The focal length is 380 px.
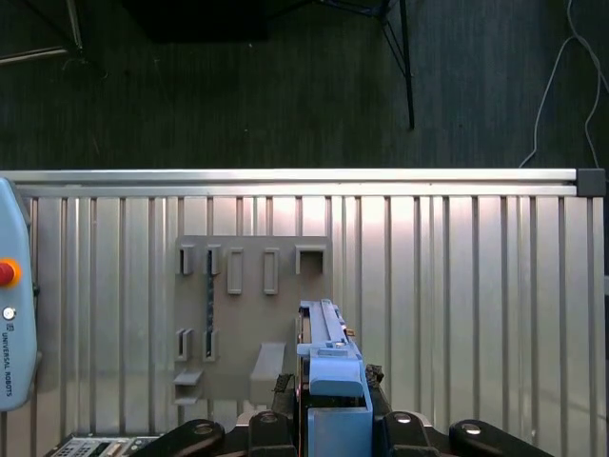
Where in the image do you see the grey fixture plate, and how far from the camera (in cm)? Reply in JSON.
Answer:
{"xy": [252, 315], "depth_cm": 49.3}

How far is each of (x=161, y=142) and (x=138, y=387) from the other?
1.02 meters

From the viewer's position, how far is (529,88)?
4.455 feet

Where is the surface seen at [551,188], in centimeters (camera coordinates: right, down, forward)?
(33.6, -6.1, 50.8)

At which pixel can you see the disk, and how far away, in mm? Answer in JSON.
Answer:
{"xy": [328, 357], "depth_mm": 139}

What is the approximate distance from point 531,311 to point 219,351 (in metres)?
0.42

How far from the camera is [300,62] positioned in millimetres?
1336

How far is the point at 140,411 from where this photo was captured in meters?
0.50

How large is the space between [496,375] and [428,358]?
3.74 inches

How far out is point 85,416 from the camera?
0.50 meters

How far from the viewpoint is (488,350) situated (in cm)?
50.4

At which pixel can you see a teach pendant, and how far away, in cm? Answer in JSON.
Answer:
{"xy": [11, 325], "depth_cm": 46.0}

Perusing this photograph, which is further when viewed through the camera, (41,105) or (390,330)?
(41,105)

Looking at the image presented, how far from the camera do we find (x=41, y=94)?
4.363 feet

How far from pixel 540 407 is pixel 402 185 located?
13.99 inches

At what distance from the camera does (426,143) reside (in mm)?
1340

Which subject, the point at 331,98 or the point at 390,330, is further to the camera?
the point at 331,98

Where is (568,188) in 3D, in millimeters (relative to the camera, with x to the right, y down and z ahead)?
(360, -60, 508)

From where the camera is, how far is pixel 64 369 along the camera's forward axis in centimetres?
49.9

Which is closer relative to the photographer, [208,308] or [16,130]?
[208,308]
